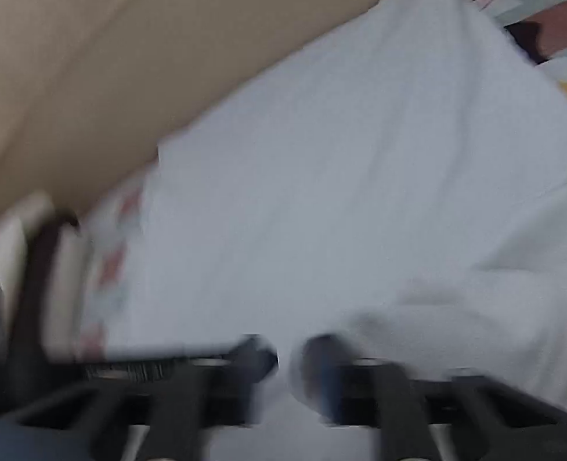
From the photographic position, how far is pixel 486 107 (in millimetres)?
279

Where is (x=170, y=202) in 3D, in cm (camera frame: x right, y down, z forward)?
(-13.7, -3.5, 50.8)

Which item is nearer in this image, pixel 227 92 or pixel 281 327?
pixel 281 327

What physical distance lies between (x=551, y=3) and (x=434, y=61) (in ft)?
0.444

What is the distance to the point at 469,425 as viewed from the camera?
66 millimetres

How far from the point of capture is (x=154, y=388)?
81mm

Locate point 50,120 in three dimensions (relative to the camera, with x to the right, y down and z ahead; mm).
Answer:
(-383, -183, 613)

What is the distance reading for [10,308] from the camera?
49.7 centimetres

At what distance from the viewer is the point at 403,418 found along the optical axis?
0.069 metres

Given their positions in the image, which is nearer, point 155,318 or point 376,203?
point 376,203

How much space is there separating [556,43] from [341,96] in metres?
0.213

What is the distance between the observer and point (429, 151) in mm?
292

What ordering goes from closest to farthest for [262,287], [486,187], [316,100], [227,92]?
1. [486,187]
2. [262,287]
3. [316,100]
4. [227,92]

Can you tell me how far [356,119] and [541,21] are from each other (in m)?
0.198

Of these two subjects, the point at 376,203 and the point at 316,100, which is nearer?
the point at 376,203

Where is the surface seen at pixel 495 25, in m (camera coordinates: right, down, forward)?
(0.192, -0.186, 0.321)

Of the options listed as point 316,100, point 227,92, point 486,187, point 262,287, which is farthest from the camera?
point 227,92

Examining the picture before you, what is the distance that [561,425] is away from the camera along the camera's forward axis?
5.8 cm

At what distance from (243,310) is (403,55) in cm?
27.9

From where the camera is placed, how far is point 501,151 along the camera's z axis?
0.252 meters

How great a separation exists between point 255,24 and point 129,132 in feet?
0.876

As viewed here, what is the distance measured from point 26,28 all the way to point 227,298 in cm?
50.1

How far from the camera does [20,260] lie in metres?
0.552
